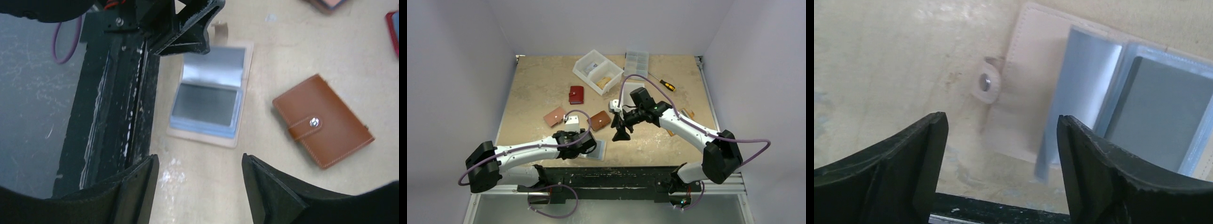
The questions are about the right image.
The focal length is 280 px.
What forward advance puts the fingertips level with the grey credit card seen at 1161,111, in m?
0.023 metres more.
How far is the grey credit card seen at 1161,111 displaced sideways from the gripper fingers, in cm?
About 10.5 centimetres to the right, I think.
